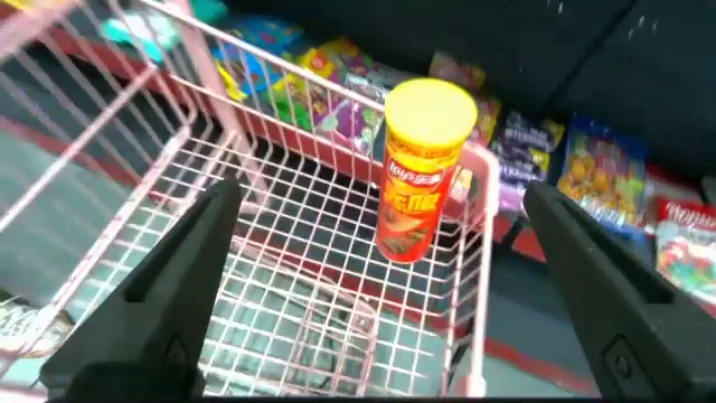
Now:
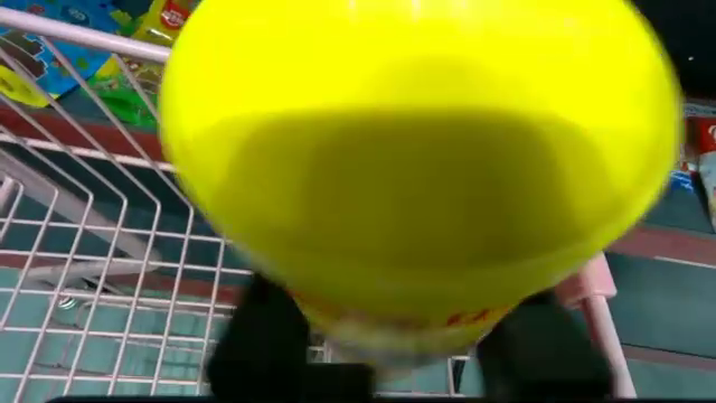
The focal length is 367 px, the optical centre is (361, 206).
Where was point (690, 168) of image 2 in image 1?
[648, 230]
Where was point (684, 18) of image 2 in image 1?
[672, 125]
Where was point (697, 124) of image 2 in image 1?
[663, 200]
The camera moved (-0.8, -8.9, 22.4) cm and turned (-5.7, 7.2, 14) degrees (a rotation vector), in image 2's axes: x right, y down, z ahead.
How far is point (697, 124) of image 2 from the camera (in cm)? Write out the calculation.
Match in image 1: (663, 200)
Lens distortion: small
With the camera's turn undone = (663, 200) rotated by (5.7, -7.2, -14) degrees = (583, 103)
Shift in x = 583 - 697 = -114 px
Pixels from centre = 583 - 361 = 222 px
Depth = (focal length * move right - pixels from centre * move ahead) / shift = (367 * (-0.8) - 222 * 22.4) / (-114) = (-293.6 - 4972.8) / (-114) = -5266.4 / (-114) = 46.2 cm
